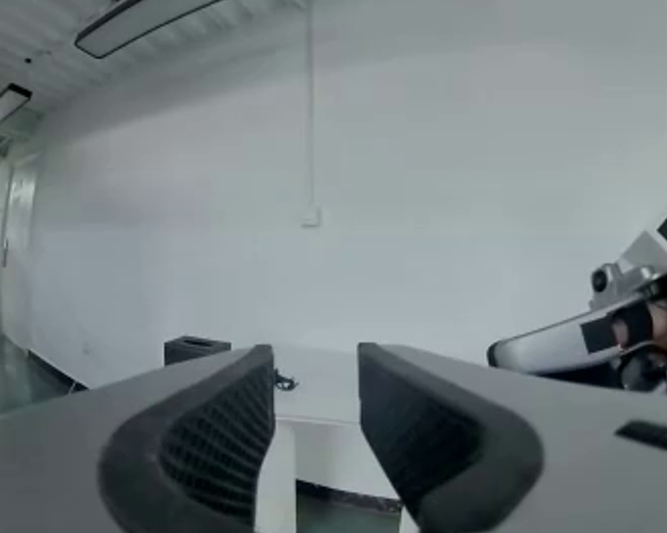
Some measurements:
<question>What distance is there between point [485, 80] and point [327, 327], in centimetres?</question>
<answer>Around 126.0 centimetres.</answer>
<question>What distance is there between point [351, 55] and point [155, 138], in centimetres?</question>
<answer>Around 131.2 centimetres.</answer>
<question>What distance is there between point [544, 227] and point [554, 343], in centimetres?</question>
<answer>Around 112.7 centimetres.</answer>
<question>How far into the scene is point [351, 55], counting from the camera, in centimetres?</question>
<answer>123.8 centimetres.</answer>
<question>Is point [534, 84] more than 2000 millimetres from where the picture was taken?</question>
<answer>No.</answer>
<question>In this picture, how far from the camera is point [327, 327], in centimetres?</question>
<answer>Looks like 132.1 centimetres.</answer>
